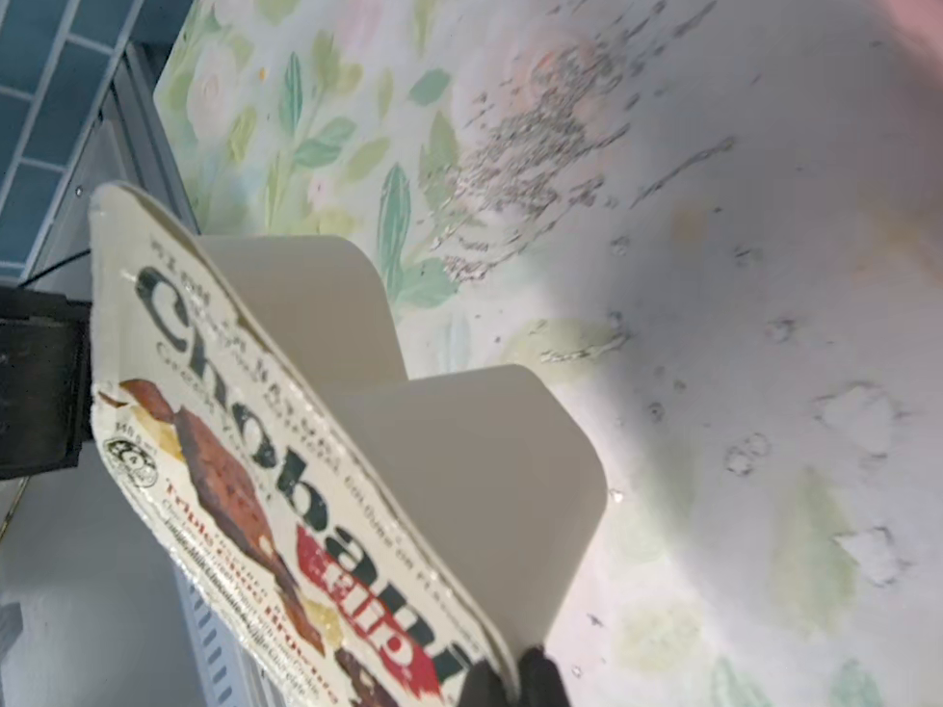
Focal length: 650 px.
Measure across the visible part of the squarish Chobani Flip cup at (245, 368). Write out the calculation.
Real size ≈ 10.1 cm
Endpoints: (92, 211), (521, 652)
Apparent size = √((521 - 92)² + (652 - 211)²) = 615 px
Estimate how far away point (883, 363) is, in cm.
18.0
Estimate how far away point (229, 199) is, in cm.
41.8
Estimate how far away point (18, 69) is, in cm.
51.7
